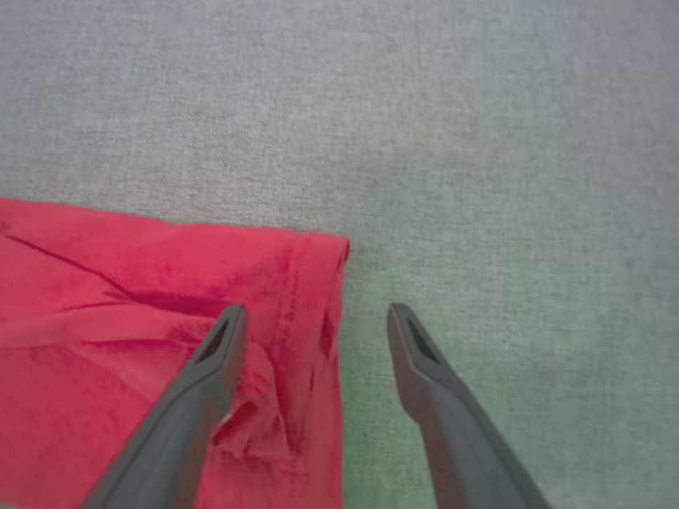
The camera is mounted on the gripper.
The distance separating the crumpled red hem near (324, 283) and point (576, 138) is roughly 0.127 meters.
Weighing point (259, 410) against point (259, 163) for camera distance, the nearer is point (259, 410).
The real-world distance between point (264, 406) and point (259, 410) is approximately 0.002 meters.
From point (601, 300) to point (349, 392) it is 0.104 meters.
